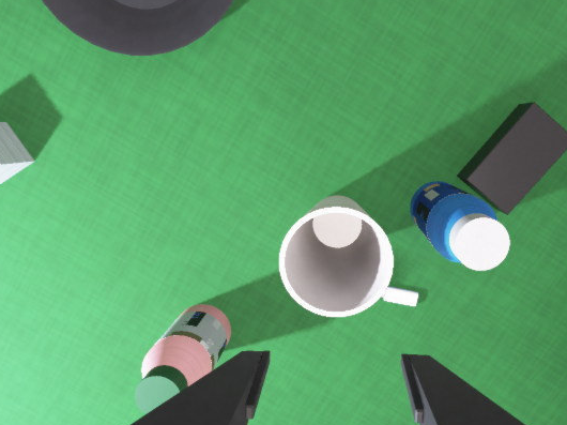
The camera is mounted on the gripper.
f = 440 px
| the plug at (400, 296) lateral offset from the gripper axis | Right 5cm. |
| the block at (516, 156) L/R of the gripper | Right. |
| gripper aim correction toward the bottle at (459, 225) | Right 7cm / up 2cm. |
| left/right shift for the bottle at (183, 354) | Left 11cm. |
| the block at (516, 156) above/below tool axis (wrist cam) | Up 5cm. |
